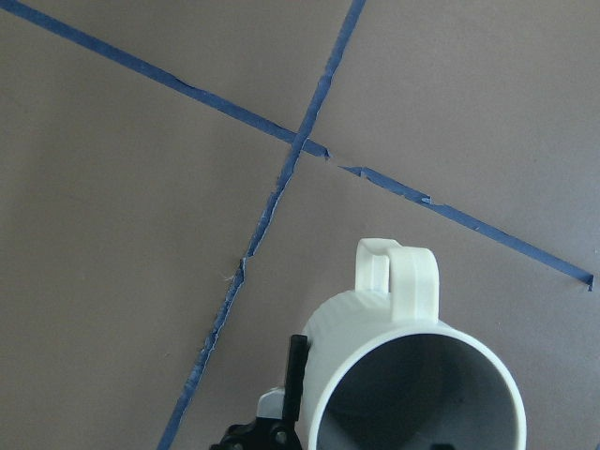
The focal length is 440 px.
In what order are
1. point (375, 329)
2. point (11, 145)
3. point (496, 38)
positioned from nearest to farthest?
1. point (375, 329)
2. point (11, 145)
3. point (496, 38)

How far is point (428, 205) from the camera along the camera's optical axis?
0.38 m

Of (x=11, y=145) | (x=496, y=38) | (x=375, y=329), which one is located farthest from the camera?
(x=496, y=38)

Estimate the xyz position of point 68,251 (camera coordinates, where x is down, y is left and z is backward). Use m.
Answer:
(0.019, 0.179, -0.337)

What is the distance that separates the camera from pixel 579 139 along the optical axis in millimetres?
394

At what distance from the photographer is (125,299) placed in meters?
0.35

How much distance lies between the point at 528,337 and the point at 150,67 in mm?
401

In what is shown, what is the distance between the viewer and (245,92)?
34.8 centimetres

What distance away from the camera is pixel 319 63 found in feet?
1.16

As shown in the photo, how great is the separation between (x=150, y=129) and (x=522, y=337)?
14.63 inches

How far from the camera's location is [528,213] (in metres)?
0.39

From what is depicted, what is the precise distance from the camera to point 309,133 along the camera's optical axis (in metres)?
0.36

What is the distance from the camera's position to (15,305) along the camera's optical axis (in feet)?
1.10

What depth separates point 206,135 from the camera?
0.35 metres

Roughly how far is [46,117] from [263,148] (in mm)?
165

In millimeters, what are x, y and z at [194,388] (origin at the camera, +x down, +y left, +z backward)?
(133, 87, -360)

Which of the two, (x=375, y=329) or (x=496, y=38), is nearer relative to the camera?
(x=375, y=329)

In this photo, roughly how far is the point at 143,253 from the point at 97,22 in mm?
178

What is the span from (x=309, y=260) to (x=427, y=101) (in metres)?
0.17

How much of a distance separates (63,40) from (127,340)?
0.771ft

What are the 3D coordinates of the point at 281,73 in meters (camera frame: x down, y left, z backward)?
(-0.124, 0.015, -0.351)

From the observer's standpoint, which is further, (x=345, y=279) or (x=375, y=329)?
(x=345, y=279)
